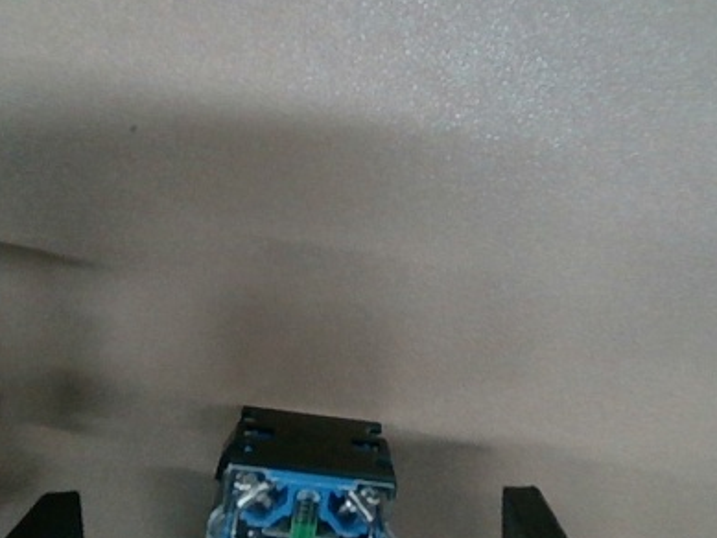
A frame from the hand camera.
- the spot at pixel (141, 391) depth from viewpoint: 159 mm
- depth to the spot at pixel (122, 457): 162 mm
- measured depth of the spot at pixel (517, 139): 151 mm
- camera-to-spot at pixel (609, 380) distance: 164 mm
